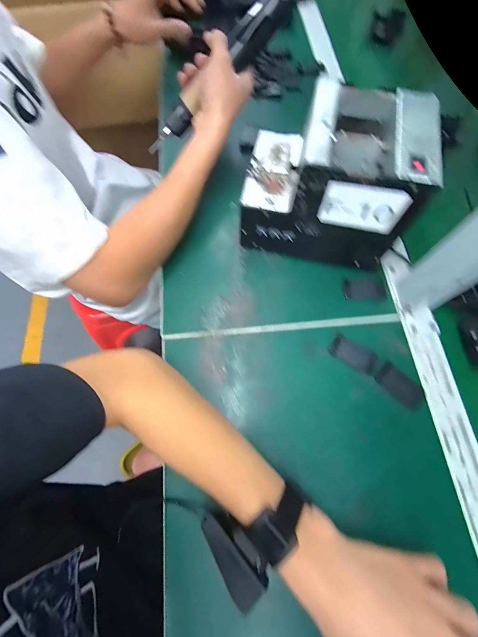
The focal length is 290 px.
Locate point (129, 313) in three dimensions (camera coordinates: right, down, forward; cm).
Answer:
(-22.2, -1.1, 58.3)

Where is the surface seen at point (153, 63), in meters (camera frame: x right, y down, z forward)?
(-0.165, -0.496, 0.559)

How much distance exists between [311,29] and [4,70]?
58.6 cm

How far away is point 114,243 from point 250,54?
311 millimetres

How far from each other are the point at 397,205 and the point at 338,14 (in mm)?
1529

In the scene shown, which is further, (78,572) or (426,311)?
(426,311)

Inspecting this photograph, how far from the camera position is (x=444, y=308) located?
371 mm

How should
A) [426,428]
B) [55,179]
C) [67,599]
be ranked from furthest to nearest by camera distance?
1. [426,428]
2. [55,179]
3. [67,599]

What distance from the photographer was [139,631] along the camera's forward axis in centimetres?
29.5

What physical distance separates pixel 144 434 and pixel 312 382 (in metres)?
0.191

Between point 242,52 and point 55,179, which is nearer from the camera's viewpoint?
point 55,179

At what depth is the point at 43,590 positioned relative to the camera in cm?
20.7

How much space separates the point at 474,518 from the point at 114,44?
83.5 cm

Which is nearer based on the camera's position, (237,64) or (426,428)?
(426,428)

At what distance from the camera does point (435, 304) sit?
354mm

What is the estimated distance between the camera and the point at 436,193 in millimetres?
539

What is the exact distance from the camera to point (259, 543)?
220mm

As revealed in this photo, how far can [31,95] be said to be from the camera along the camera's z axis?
0.331m

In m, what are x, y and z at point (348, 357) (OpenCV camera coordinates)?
(0.130, 0.046, 0.340)

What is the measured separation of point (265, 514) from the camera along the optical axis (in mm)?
228

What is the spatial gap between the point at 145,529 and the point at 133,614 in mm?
73

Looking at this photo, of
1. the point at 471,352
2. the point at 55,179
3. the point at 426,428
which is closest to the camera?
the point at 55,179

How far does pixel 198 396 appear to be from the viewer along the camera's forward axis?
0.274m
